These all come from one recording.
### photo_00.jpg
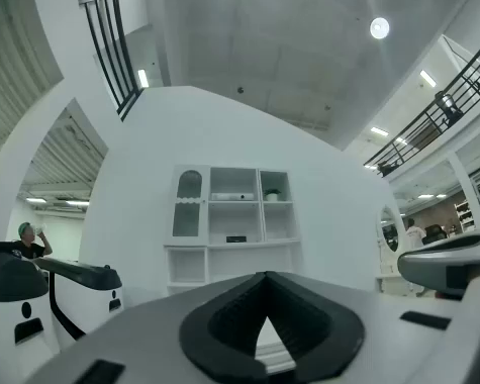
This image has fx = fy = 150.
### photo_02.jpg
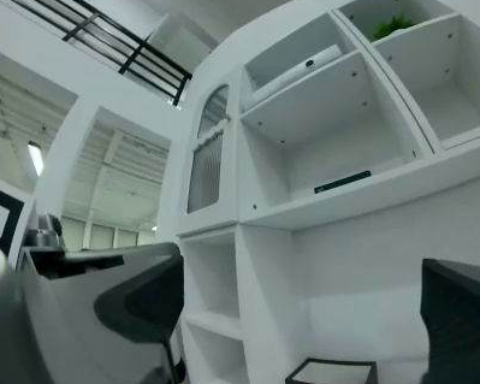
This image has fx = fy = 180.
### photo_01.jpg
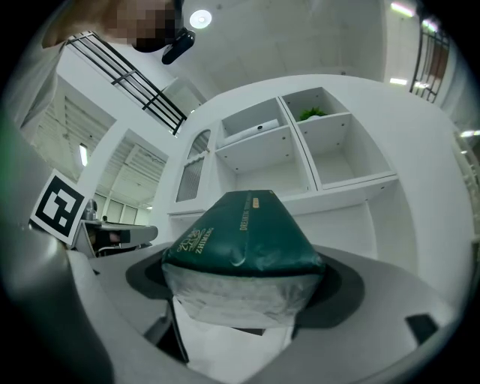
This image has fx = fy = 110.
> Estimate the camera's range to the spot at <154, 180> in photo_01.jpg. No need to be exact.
2.7 meters
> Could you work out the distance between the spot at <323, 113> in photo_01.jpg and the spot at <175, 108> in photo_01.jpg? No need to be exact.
2.9 meters
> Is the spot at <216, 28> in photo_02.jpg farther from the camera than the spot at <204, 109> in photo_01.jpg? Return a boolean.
true
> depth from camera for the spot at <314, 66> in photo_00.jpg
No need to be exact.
2.7 meters
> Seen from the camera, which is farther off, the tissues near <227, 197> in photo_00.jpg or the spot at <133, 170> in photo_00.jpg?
the spot at <133, 170> in photo_00.jpg
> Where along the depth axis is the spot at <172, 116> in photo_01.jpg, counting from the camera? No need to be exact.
2.1 meters
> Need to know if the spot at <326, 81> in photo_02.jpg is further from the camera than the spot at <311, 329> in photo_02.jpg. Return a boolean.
false
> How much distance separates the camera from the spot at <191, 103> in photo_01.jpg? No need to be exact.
3.1 meters
